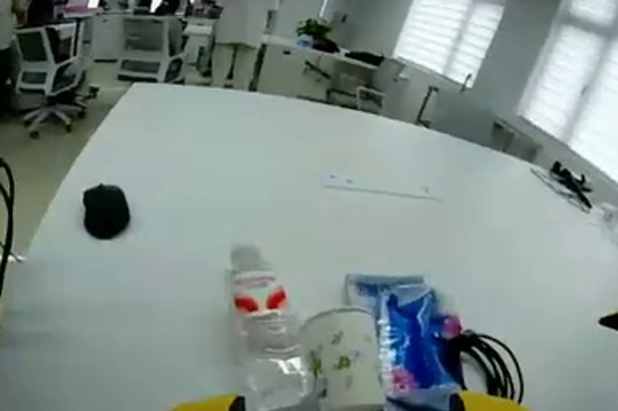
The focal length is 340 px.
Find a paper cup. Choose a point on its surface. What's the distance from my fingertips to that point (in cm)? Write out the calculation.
Where the fingertips would meet: pixel (340, 379), depth ≈ 12.4 cm
Paper cup: pixel (337, 337), depth ≈ 26.2 cm
Ahead = object depth − fingertip depth = 26.2 − 12.4 = 13.8 cm
Right of the fingertips ≈ -0.5 cm
Down from the fingertips ≈ 2.0 cm
Total distance = √(ahead² + right² + down²) = √(13.8² + (-0.5)² + 2.0²) = 14.0 cm
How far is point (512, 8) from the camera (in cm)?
257.9
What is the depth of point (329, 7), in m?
5.532
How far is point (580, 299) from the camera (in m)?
0.596
